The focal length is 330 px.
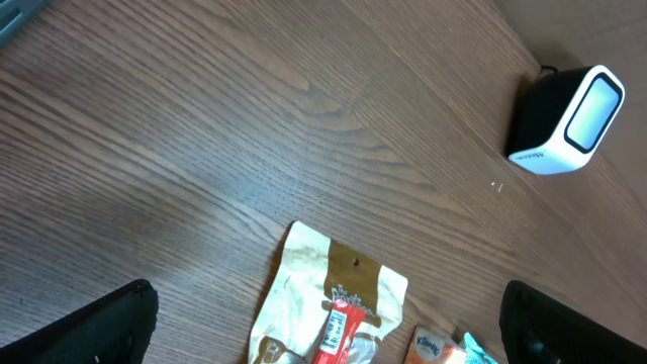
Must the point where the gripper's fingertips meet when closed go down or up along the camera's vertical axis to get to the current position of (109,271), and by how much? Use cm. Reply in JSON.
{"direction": "down", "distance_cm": 2.8}

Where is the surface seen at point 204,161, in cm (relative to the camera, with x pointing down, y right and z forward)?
(-1.6, -9.3, 25.4)

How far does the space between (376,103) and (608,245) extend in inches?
21.60

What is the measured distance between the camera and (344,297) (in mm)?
286

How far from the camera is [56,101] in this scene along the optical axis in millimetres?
210

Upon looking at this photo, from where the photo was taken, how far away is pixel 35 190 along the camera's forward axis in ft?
0.674

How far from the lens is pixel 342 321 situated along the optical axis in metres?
0.276

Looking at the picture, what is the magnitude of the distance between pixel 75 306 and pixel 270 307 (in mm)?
134

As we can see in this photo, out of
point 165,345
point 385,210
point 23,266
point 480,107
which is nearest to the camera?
point 23,266

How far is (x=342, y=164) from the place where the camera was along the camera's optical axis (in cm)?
31.3

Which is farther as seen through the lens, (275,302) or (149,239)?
(275,302)

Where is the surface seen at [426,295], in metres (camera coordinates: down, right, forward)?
(0.127, 0.114, 0.368)

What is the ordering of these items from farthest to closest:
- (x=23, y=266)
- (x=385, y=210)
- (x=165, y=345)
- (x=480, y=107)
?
(x=480, y=107)
(x=385, y=210)
(x=165, y=345)
(x=23, y=266)

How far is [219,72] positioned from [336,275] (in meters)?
0.196

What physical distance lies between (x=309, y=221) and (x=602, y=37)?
42.4 centimetres

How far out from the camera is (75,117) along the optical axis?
21.5cm

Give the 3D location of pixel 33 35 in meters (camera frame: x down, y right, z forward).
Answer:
(-0.092, -0.182, 0.204)

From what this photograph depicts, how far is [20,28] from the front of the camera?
200mm

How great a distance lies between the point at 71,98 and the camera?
8.40 inches

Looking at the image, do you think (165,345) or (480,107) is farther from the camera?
(480,107)

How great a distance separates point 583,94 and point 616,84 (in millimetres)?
50

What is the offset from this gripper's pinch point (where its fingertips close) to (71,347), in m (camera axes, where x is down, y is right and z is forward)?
(-0.004, -0.045, -0.037)

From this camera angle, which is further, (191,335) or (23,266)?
(191,335)

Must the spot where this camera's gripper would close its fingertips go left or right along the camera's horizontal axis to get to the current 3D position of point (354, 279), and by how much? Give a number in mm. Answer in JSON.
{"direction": "right", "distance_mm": 29}

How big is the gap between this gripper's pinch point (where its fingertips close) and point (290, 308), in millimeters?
187

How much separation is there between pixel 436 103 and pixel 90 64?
0.322 metres

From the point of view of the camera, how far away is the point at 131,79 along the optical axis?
0.753ft
